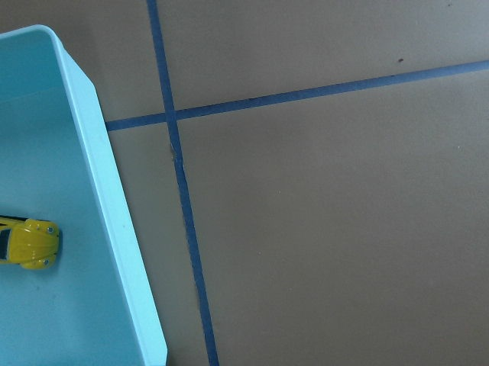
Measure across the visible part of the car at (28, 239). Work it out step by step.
Actual size ~ 4.8 cm
Endpoints: (26, 268), (31, 218)
Size in pixels = sqrt((31 - 26)**2 + (268 - 218)**2) = 50 px
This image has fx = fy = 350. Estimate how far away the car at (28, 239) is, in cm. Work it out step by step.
Distance = focal length * actual size / size in pixels = 350 * 4.8 / 50 = 33.6 cm
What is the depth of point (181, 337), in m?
0.37
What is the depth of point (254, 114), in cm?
38.2
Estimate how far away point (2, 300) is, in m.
0.36
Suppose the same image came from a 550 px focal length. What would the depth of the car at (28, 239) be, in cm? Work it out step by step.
Distance = focal length * actual size / size in pixels = 550 * 4.8 / 50 = 52.8 cm
